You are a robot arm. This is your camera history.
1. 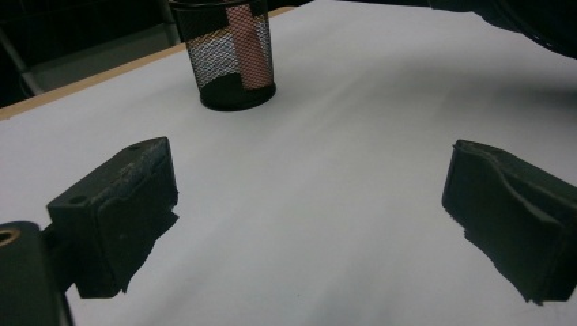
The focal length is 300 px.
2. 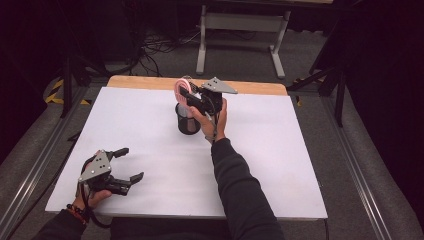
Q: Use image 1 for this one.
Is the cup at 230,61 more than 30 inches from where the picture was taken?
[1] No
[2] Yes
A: [1] No
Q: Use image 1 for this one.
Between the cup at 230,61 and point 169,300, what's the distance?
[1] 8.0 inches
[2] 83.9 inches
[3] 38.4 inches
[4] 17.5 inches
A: [1] 8.0 inches
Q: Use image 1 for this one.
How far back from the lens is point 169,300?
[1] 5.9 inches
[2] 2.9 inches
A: [1] 5.9 inches
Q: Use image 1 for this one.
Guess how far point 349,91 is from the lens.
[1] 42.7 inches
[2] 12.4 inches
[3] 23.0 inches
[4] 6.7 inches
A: [2] 12.4 inches
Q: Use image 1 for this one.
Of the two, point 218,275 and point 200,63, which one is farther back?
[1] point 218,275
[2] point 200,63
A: [2] point 200,63
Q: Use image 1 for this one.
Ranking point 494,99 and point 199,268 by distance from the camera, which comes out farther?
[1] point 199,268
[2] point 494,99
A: [2] point 494,99
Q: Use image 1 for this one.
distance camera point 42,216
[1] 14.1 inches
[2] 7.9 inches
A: [2] 7.9 inches
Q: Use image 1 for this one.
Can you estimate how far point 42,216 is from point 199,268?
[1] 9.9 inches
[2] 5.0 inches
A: [2] 5.0 inches
